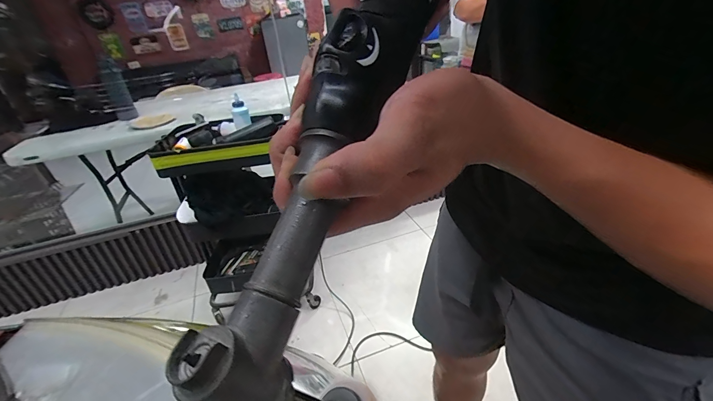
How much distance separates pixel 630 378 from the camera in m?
0.338

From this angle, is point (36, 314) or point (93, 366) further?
point (36, 314)

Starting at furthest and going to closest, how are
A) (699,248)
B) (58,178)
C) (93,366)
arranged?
(58,178) > (93,366) > (699,248)

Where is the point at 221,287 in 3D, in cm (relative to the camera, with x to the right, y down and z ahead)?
(-55.7, 36.0, 135.2)

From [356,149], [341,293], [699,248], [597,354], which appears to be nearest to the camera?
[356,149]

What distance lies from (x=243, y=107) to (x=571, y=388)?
1.135 meters

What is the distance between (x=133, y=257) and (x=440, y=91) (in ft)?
6.367

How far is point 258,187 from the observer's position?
3.990ft

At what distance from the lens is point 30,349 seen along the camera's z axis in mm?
365

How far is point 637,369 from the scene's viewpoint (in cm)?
33.1

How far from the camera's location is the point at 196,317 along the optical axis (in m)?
1.480

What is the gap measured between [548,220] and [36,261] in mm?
2102

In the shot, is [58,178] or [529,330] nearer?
[529,330]

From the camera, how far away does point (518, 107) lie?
0.577 feet

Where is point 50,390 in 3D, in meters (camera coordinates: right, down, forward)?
(-0.279, 0.173, 0.298)

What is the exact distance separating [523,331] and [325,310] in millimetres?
1072

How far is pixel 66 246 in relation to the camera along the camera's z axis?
1.528 meters

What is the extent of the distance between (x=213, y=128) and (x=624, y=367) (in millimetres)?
1294

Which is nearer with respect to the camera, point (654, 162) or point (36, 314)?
point (654, 162)

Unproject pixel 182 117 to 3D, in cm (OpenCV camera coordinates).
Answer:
(-85.3, -40.7, 160.3)

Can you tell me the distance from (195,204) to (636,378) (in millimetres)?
1166

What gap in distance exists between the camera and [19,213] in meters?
1.677

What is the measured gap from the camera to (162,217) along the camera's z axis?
1.671 m
